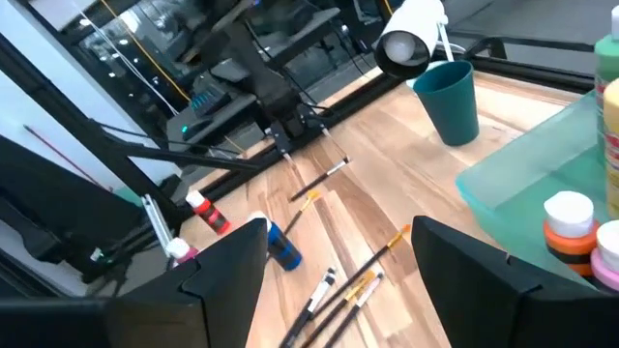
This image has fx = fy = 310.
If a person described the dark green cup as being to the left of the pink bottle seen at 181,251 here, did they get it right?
no
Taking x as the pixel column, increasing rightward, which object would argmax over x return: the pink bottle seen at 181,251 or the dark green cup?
the dark green cup
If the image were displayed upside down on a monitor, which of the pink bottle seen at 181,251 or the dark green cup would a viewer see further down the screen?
the dark green cup
